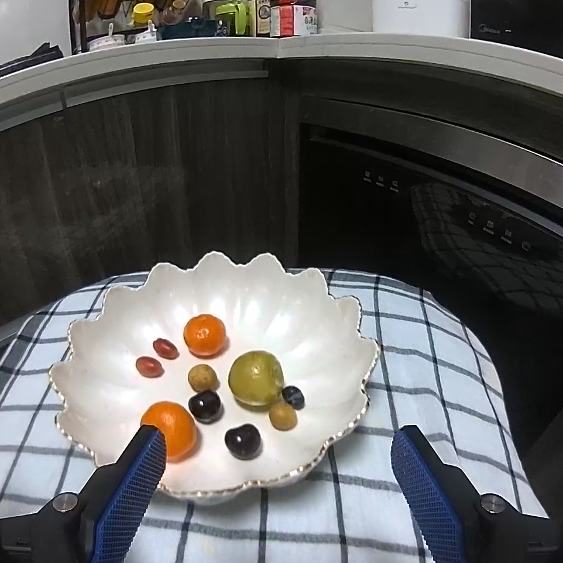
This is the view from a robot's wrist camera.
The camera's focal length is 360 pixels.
Question: Would the NumPy slice img[:, img.shape[1] // 2:] include the larger orange at <174, 421>?
Answer: No.

Question: Would the centre of the photo get closer to the larger orange at <174, 421> if the larger orange at <174, 421> were nudged slightly leftward?
Answer: No.

